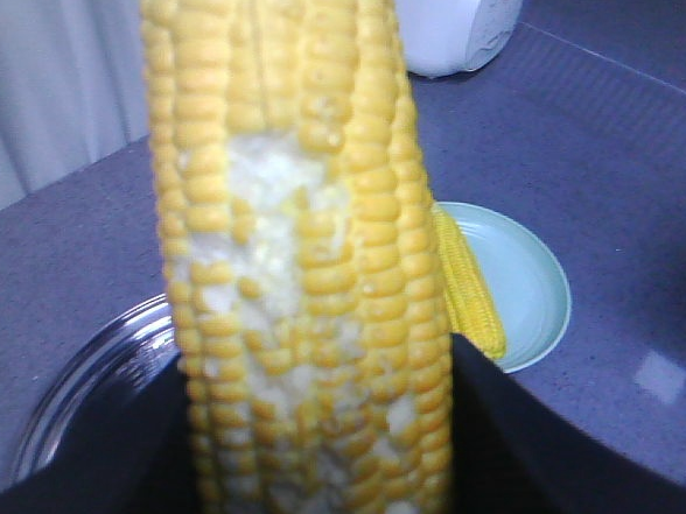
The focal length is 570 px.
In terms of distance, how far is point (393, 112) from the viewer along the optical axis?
0.291 feet

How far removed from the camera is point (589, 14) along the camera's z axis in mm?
941

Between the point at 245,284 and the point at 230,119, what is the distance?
24mm

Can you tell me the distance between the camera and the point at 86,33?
579mm

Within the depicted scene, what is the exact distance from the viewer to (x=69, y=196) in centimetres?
61.3

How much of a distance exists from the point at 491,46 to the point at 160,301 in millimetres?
620

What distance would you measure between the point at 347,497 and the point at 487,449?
0.022 meters

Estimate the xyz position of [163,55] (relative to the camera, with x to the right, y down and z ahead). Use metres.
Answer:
(-0.026, -0.030, 0.083)

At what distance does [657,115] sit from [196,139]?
833 millimetres

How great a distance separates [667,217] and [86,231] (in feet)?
2.042

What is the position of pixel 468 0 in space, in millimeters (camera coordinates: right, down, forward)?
(152, -312, 694)

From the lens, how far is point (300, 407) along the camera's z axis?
0.086 metres

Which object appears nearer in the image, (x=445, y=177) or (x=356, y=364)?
(x=356, y=364)

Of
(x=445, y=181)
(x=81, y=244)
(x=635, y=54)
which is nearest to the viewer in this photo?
(x=81, y=244)

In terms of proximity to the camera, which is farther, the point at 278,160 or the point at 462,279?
the point at 462,279

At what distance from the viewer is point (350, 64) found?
3.26 inches

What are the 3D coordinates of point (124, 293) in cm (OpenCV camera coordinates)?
(-20.4, 3.4, 53.3)

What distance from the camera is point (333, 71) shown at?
8.1cm

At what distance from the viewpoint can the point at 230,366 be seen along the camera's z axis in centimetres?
8.6

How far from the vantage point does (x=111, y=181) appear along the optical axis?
63.1 cm

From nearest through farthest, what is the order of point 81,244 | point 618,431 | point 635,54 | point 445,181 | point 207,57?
1. point 207,57
2. point 618,431
3. point 81,244
4. point 445,181
5. point 635,54

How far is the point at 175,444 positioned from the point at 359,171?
5.0 cm

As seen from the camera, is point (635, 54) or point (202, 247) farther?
point (635, 54)
